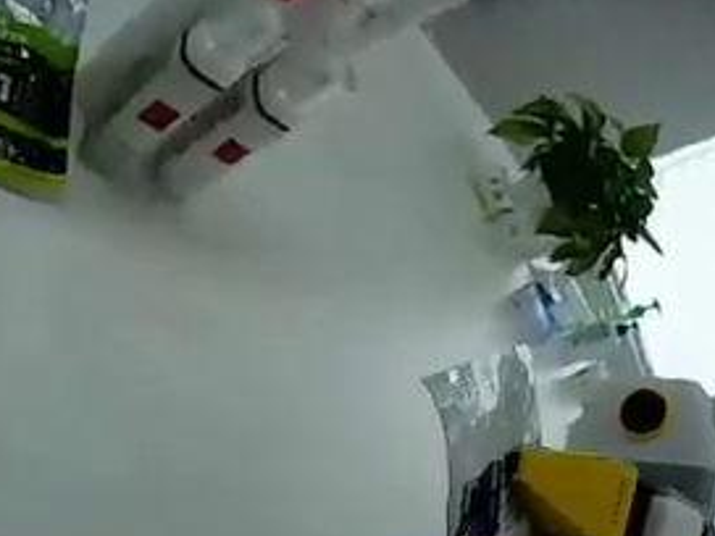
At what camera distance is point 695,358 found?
198.2cm

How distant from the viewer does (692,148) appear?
6.984 feet

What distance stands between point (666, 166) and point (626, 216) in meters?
1.58

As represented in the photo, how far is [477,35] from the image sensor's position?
2755 mm

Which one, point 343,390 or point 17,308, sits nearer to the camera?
point 17,308

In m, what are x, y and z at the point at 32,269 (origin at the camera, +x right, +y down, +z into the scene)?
(-0.139, -0.002, 0.207)

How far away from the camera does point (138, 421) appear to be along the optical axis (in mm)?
224

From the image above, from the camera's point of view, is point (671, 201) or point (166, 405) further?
point (671, 201)

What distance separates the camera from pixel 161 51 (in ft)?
0.74

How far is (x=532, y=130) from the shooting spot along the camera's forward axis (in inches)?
41.91

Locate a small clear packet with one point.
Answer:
[482, 424]

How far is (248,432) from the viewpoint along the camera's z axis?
0.918 feet

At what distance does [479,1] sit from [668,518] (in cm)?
311.8

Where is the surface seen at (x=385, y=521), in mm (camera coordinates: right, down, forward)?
(14, 168, 344)

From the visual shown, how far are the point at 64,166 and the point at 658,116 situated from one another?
2.59 metres

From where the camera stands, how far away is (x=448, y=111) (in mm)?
1132

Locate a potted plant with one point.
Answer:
(582, 166)

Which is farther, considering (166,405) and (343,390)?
(343,390)

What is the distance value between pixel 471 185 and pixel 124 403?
89.1 cm
